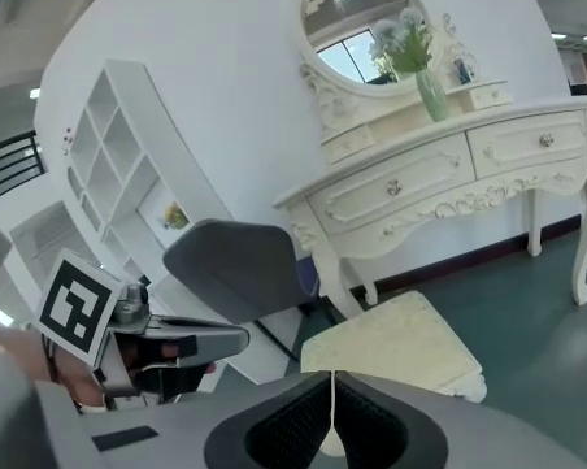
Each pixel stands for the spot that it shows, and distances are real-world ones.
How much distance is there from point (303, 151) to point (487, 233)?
979 mm

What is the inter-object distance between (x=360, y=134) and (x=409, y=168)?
12.28 inches

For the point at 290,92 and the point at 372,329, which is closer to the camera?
the point at 372,329

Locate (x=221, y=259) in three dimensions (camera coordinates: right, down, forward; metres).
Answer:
(-0.208, 0.066, 0.568)

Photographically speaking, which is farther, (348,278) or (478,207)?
(348,278)

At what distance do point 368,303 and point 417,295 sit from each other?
667mm

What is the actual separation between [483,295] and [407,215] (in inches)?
27.01

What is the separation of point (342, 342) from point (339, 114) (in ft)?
2.557

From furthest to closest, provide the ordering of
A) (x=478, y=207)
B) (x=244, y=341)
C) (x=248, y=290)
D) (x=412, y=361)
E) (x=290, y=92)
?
(x=290, y=92)
(x=248, y=290)
(x=478, y=207)
(x=412, y=361)
(x=244, y=341)

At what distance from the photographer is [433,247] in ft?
2.723

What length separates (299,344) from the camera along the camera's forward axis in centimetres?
104.7

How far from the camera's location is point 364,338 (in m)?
0.375

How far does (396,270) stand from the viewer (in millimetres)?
953

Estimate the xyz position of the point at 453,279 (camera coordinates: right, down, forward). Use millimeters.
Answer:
(824, 211, 787)

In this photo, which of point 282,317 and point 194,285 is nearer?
point 194,285

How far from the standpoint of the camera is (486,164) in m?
0.316

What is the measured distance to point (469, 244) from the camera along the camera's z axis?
754mm

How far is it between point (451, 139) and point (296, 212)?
1.331 feet

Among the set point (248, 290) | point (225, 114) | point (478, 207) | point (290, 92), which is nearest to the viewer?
point (478, 207)

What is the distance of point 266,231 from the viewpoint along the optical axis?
0.574 m

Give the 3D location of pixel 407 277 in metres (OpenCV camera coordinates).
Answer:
(0.621, 0.224, 0.946)

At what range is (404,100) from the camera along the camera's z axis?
599 mm

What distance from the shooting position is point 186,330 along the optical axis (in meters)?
0.162
